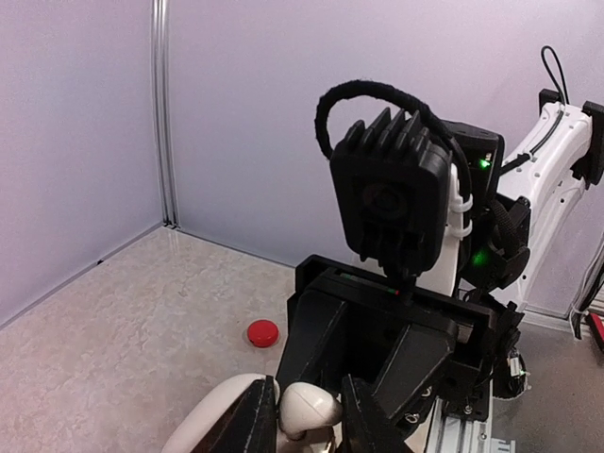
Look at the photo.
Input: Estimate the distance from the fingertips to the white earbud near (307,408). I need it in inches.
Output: The gap between the jaw tips and the white earbud near (307,408) is about 0.4in.
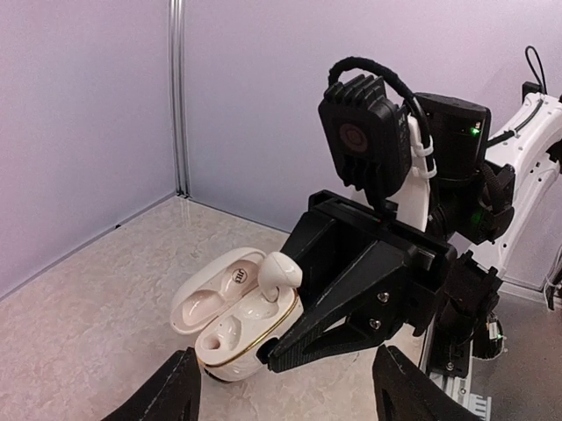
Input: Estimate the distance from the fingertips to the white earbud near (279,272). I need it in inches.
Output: The gap between the jaw tips and the white earbud near (279,272) is about 1.5in.
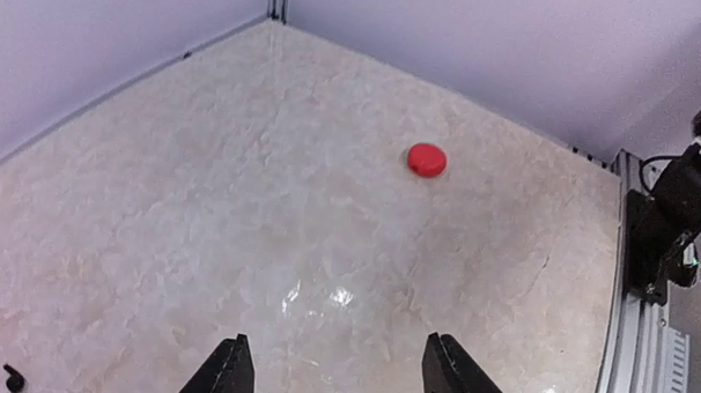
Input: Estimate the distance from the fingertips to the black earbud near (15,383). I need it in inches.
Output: The gap between the jaw tips and the black earbud near (15,383) is about 13.0in.
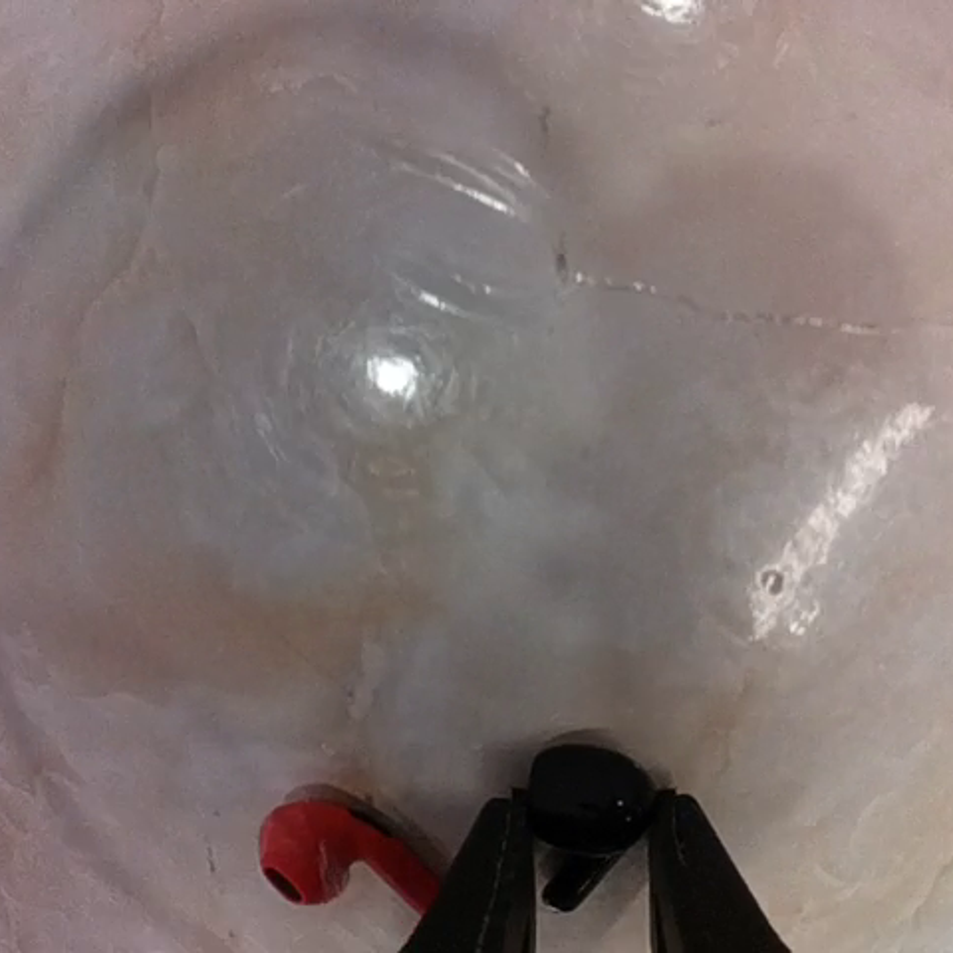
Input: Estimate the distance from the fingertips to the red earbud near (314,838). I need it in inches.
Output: The gap between the jaw tips and the red earbud near (314,838) is about 1.6in.
